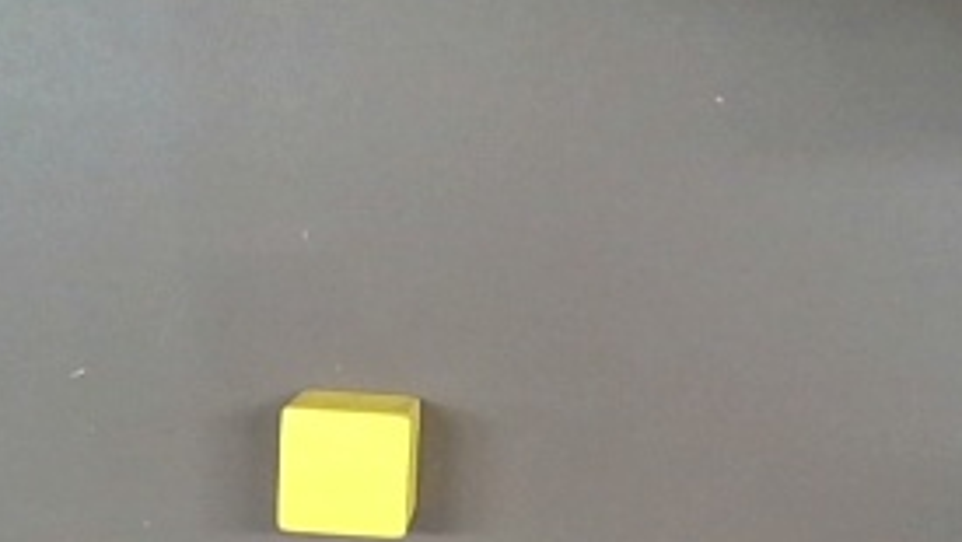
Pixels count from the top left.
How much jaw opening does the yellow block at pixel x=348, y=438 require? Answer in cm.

That'd be about 5.2 cm.

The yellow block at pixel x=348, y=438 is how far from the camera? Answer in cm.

Depth: 51.6 cm.

